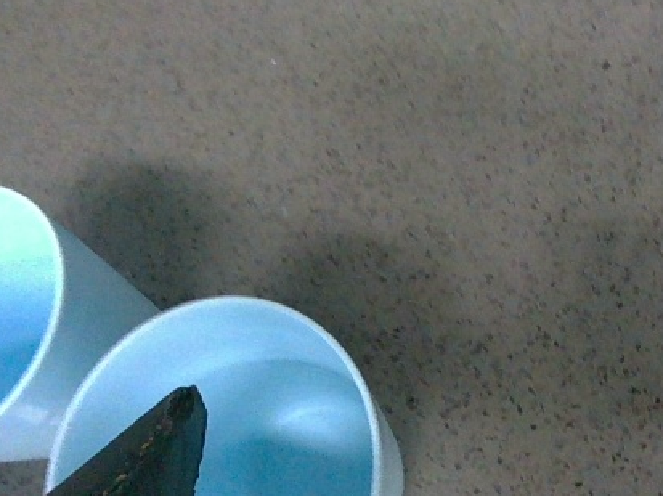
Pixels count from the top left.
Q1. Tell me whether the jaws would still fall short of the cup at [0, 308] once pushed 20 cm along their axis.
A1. No.

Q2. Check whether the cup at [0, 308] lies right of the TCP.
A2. No.

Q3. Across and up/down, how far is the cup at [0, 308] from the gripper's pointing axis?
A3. 14.3 cm left, 5.5 cm down.

